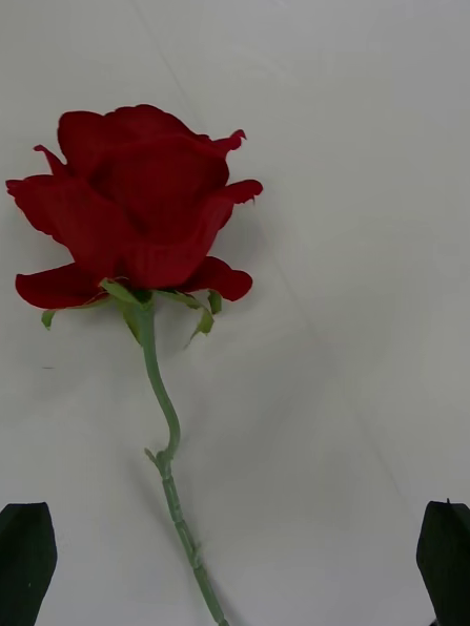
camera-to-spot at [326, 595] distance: 25 cm
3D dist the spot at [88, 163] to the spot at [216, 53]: 11 cm
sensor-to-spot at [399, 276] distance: 24 cm
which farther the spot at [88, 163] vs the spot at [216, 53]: the spot at [216, 53]
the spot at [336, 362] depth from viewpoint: 23 cm
